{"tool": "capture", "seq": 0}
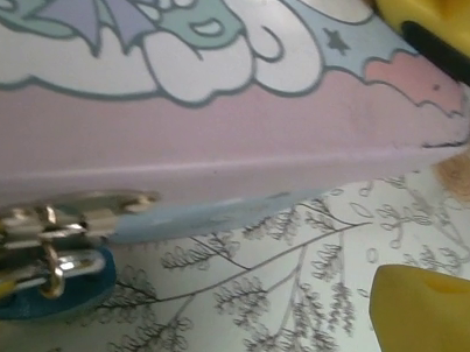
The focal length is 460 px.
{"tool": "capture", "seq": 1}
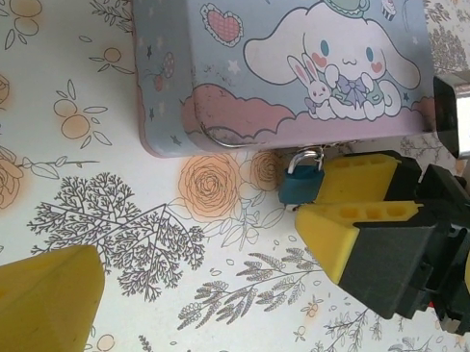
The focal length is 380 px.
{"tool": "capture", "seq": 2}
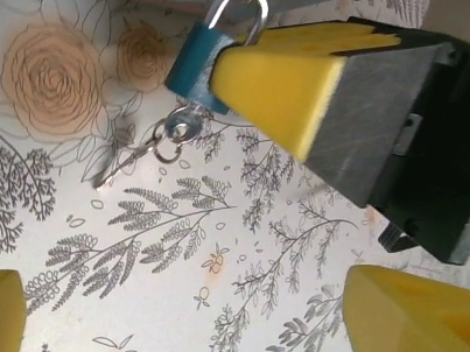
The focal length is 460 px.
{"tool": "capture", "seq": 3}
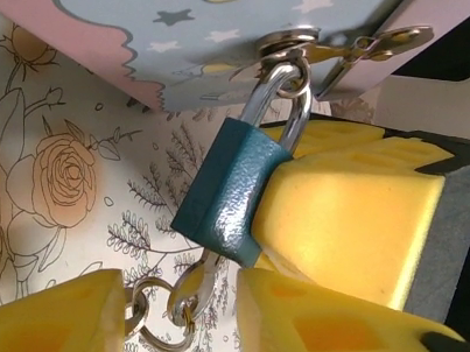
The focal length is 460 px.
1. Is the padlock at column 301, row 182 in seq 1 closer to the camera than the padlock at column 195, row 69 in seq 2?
Nope.
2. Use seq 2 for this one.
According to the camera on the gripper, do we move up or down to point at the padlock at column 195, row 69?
Up.
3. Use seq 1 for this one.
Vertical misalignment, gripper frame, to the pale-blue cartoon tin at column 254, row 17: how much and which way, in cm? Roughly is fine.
Up 4 centimetres.
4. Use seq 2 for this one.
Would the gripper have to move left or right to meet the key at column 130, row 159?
Left.
